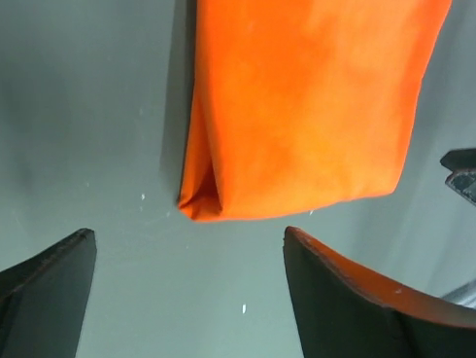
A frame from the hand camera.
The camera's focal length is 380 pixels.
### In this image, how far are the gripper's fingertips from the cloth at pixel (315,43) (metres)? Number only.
0.127

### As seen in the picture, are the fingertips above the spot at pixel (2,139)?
no

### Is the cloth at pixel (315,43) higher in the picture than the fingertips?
yes

